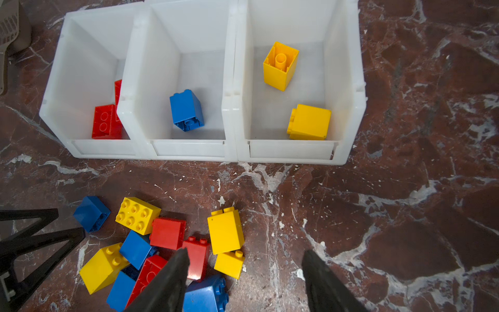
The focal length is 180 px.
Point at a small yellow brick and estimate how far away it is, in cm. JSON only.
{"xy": [99, 272], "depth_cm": 21.5}
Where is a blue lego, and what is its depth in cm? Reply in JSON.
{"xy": [184, 102], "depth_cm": 23.5}
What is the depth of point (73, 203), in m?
0.277
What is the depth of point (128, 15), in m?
0.229
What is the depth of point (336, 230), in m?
0.209
